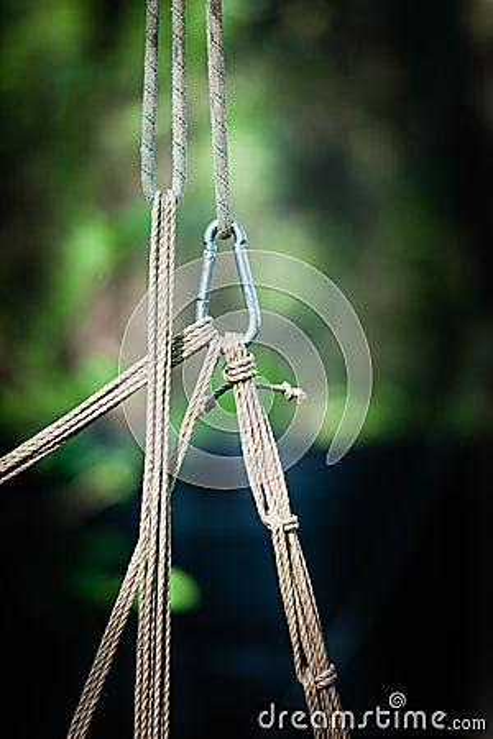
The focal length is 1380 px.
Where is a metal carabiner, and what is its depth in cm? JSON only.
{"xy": [242, 276], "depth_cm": 86.3}
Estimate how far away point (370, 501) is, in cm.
115.6
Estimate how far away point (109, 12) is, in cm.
119.7
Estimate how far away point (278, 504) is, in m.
0.847
